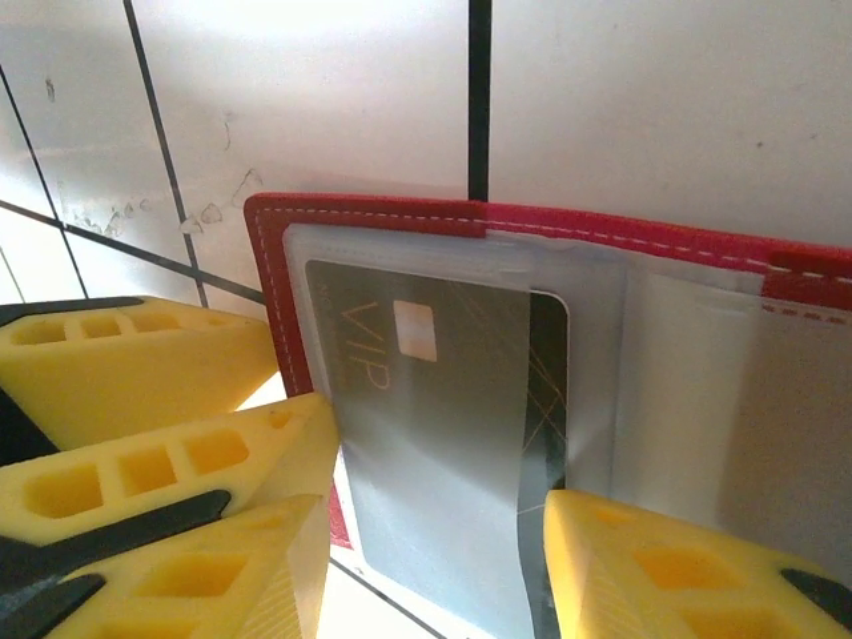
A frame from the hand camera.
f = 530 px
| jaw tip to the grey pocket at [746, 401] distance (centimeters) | 5.3 |
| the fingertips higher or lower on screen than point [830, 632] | higher |
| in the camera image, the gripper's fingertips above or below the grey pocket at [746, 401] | below |
